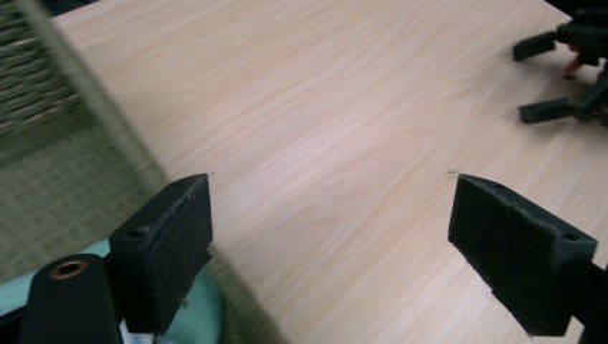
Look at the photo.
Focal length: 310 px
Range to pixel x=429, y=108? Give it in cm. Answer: The depth is 32.7 cm.
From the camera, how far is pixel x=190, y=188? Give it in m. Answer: Approximately 0.084 m.
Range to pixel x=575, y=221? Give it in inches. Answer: 11.1 in.
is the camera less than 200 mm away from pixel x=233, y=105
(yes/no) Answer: No.
